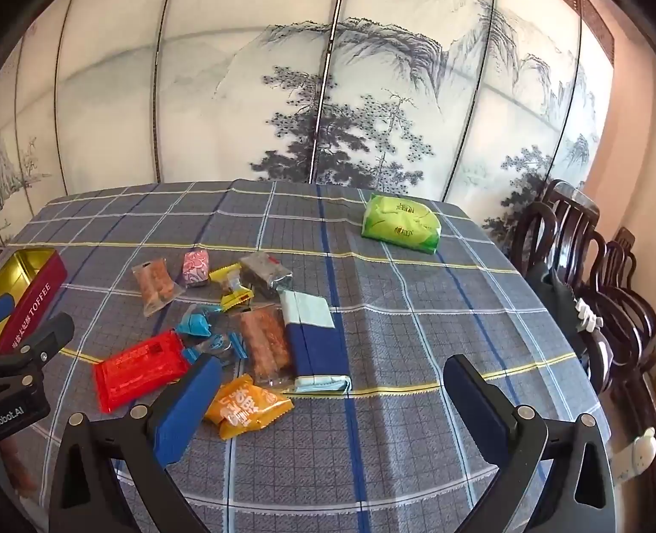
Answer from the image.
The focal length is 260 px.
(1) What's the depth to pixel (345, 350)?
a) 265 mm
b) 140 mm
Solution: a) 265 mm
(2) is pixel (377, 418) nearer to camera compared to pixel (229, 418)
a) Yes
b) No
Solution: b) No
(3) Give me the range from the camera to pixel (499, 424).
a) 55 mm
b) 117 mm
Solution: a) 55 mm
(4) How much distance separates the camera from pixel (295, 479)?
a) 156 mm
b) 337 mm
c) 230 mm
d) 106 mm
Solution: a) 156 mm
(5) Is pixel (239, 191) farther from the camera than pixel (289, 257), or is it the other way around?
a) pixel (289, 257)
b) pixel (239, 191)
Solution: b) pixel (239, 191)
